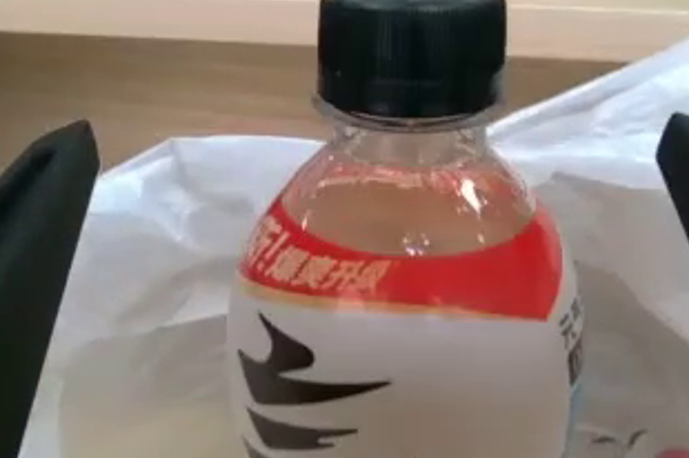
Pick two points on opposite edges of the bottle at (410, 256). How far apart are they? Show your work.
True span ≈ 5.5 cm
Endpoints: (241, 256), (565, 256)
Span in pixels = 565 - 241 = 324 px
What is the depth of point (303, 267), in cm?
11.6
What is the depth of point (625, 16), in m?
0.250
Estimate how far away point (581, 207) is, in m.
0.220
